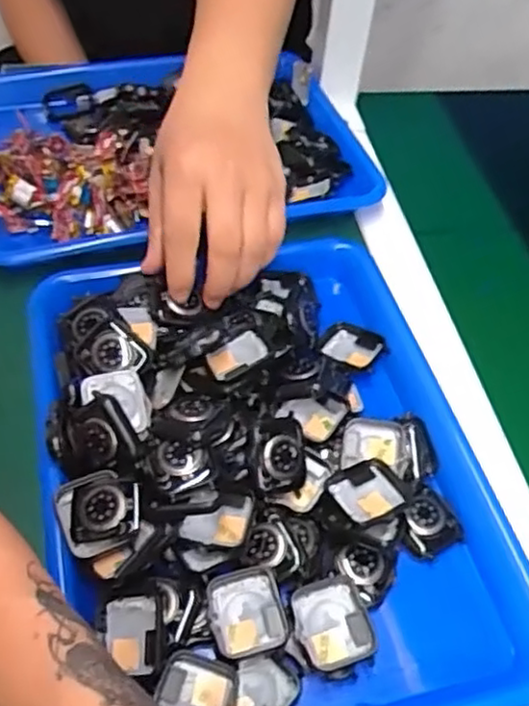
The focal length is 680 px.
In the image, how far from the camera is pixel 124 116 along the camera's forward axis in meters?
0.615

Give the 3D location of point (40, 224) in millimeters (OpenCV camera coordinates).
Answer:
(-174, -99, 529)

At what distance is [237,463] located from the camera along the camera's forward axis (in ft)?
1.267

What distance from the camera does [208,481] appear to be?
36.4 cm

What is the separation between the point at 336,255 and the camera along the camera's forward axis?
1.671ft

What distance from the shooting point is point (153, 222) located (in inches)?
18.29

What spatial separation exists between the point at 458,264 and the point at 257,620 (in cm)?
63.4

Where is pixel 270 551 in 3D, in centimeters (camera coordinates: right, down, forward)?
(0.3, 10.8, 36.6)

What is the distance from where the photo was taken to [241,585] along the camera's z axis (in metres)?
0.358

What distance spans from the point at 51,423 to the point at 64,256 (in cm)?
16.4

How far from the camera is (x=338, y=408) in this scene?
0.418m

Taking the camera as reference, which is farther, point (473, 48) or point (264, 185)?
point (473, 48)

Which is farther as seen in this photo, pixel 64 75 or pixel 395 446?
pixel 64 75

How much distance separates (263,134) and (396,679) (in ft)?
1.052

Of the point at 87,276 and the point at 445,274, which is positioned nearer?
the point at 87,276

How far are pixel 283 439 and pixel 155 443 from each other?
0.235 feet

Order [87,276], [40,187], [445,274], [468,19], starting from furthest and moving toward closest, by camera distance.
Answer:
[468,19], [445,274], [40,187], [87,276]

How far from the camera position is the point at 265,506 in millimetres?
377

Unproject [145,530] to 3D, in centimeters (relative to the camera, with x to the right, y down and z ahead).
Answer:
(-6.3, 9.4, 35.6)

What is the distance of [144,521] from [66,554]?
0.140 feet

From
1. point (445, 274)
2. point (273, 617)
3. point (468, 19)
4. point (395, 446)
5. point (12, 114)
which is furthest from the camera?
point (468, 19)

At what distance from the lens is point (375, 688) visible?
13.54 inches

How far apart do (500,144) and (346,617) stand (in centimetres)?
67.5
